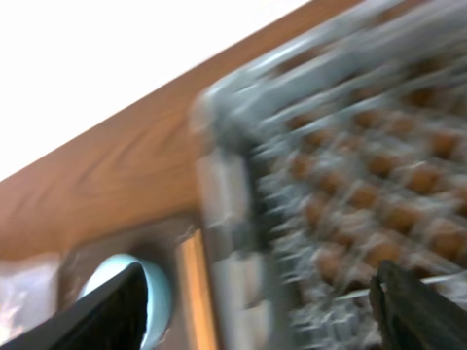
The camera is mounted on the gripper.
Give the distance from the end effector fingertips to the light-blue bowl at (161,309). Reply in plain English.

approx 33 centimeters

